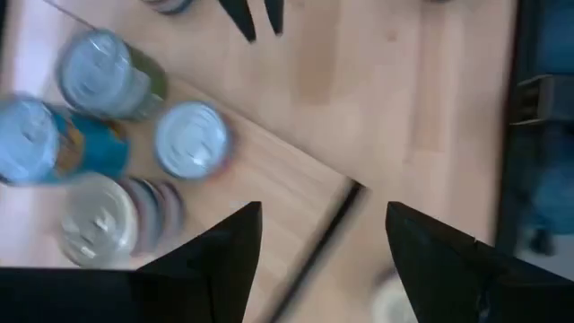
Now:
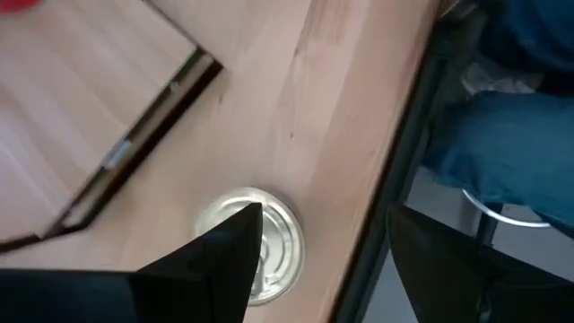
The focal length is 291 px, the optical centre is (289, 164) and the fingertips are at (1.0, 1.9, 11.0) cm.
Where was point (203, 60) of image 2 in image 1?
[347, 185]
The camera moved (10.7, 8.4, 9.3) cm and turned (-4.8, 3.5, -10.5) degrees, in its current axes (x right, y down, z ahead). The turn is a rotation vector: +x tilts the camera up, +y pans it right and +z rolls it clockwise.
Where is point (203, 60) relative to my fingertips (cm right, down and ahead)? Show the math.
Match in image 1: (347, 185)
Lens distortion: small
Without the rotation = (347, 185) rotated by (4.8, -3.5, 10.5) degrees = (326, 169)
Shift in x = 326 - 203 = 123 px
Pixels from centre = 326 - 289 = 37 px
Depth = (focal length · move right - pixels from centre · move ahead) / shift = (291 · 10.7 - 37 · 9.3) / 123 = (3113.7 - 344.1) / 123 = 2769.6 / 123 = 22.5 cm
Right of the camera = (x - centre x) · depth / focal length = (203 - 289) · 22.5 / 291 = -6.6 cm
Down from the camera = (y - centre y) · depth / focal length = (60 - 164) · 22.5 / 291 = -8.0 cm
Offset = (right, down, depth) - fingertips = (-6.6, -8.0, 22.5) - (1.0, 1.9, 11.0) = (-7.6, -9.9, 11.5) cm
If I closed now, would that point be between the fingertips? no
